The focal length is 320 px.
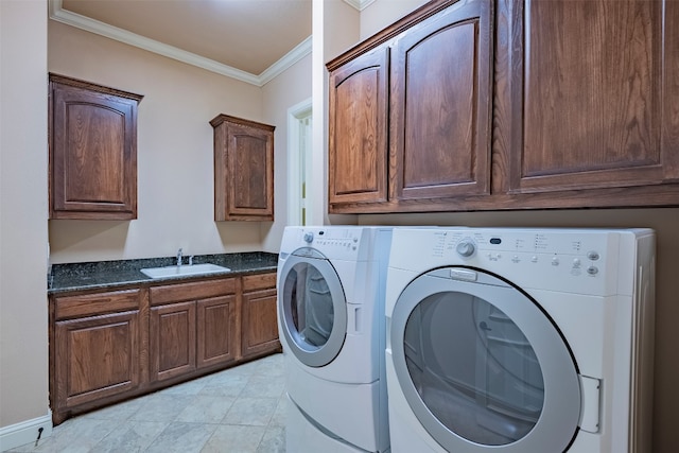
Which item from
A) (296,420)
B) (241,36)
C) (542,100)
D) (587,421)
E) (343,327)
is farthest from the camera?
(241,36)

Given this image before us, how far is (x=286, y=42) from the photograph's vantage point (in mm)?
2861

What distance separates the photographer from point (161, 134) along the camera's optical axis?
290cm

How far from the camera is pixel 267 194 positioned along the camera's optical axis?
10.8 feet

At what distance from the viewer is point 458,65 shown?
4.35 ft

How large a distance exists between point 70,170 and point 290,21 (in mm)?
1950

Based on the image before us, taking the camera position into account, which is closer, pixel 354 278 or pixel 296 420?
pixel 354 278

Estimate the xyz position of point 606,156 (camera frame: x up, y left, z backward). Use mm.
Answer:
(208, -793, -957)

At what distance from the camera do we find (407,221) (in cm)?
191

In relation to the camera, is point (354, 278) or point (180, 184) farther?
point (180, 184)

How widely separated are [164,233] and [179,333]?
991 millimetres

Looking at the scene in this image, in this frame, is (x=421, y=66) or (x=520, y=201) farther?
(x=421, y=66)

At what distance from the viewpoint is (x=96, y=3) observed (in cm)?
234

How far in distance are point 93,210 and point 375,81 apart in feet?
7.11

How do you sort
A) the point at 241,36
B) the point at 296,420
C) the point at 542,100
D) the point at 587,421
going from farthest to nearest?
the point at 241,36 > the point at 296,420 > the point at 542,100 > the point at 587,421

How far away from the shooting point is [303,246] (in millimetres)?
1533

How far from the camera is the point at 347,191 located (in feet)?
6.12

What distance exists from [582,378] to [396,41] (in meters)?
1.55

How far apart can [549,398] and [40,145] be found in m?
2.56

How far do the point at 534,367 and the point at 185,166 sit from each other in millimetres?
3101

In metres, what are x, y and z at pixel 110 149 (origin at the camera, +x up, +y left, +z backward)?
(0.57, 1.69, -2.38)

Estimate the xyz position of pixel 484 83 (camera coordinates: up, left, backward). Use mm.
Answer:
(551, -558, -1240)

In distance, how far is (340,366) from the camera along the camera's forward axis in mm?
1313
